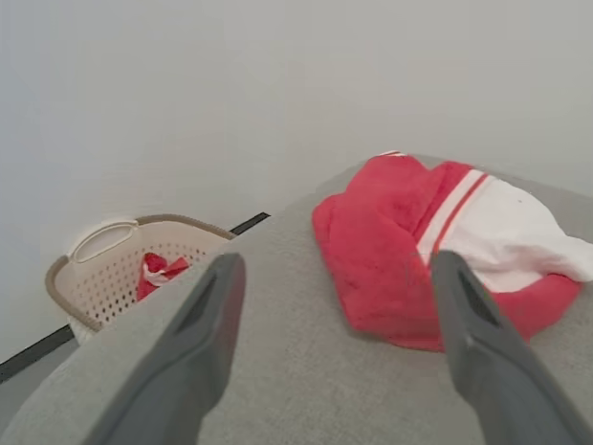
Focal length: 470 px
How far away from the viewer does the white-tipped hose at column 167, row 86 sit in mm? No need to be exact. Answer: white-tipped hose not visible
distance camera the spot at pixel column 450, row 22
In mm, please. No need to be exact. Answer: 575 millimeters
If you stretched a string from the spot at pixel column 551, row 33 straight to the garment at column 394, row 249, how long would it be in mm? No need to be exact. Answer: 432 millimeters
